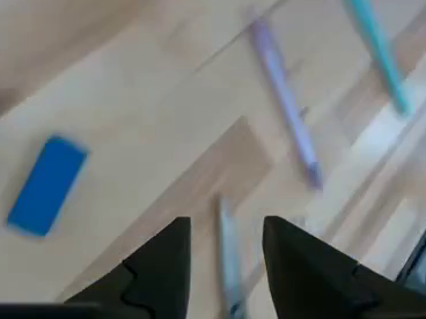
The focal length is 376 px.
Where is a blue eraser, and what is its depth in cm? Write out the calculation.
Location: (49, 184)
Opposite edges: (22, 233), (70, 141)
Span in pixels = √((70 - 22)² + (233 - 141)²) = 104 px
Real span ≈ 5.3 cm
Distance = focal length · real span / span in pixels = 376 · 5.3 / 104 = 19.2 cm
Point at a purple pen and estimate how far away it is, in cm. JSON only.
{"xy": [285, 102], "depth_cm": 27.8}
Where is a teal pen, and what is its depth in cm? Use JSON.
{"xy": [375, 30], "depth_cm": 32.8}
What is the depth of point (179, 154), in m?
0.235
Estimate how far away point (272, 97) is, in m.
0.273
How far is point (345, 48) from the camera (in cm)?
31.1
